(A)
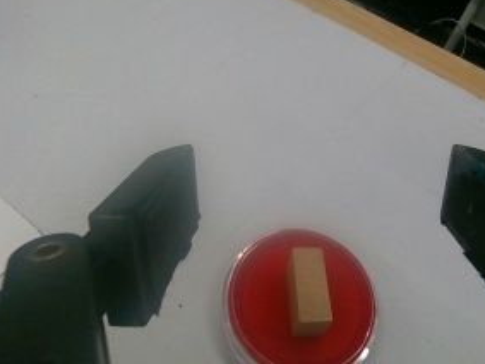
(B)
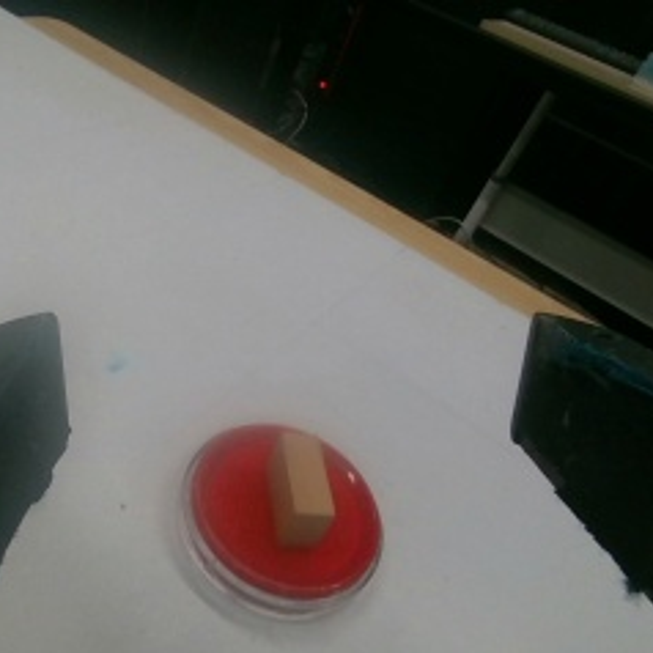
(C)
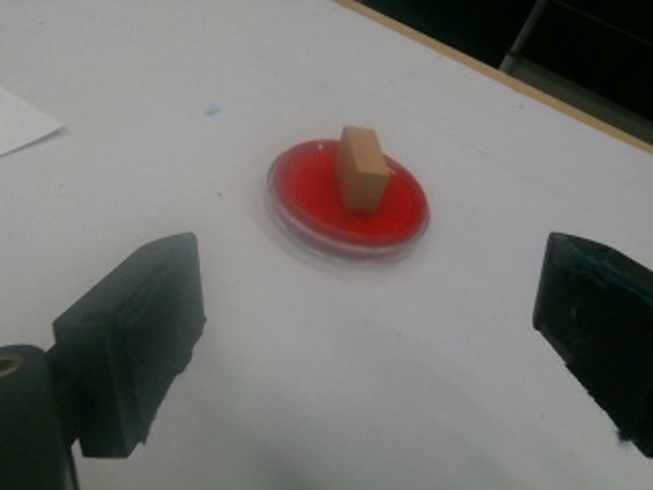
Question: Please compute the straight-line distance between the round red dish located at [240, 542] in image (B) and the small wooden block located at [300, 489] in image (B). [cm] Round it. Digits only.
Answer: 3

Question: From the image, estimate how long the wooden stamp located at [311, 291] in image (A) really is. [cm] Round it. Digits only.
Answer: 4

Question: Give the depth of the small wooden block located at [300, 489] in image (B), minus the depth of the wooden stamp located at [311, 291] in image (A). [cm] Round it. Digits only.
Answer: 4

